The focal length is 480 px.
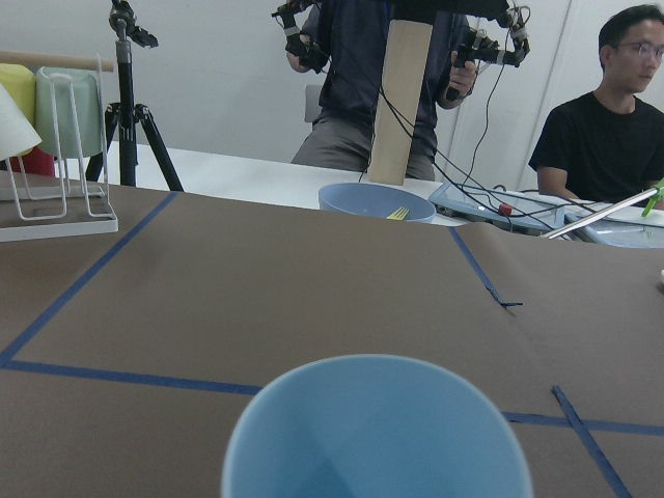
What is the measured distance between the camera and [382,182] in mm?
1285

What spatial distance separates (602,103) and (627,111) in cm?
8.9

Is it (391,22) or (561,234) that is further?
(391,22)

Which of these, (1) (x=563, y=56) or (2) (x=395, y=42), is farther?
(1) (x=563, y=56)

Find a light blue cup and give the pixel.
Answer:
(380, 430)

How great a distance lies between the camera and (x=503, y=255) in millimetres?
624

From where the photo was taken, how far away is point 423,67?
3.929 feet

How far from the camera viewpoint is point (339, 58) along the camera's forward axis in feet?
5.180

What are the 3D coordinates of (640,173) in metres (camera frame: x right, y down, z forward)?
(1.090, -0.276, 1.701)

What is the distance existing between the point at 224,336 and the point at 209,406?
0.259 ft

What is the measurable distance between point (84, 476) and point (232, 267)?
0.876 feet

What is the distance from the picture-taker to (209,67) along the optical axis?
2360 millimetres

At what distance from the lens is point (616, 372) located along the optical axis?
1.339ft

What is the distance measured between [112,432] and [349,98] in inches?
56.83

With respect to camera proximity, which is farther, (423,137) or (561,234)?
(423,137)

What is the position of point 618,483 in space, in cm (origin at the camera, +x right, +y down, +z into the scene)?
(17.6, 14.3, 29.5)

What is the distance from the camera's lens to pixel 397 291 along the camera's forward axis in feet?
1.624

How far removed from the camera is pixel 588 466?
0.306 meters
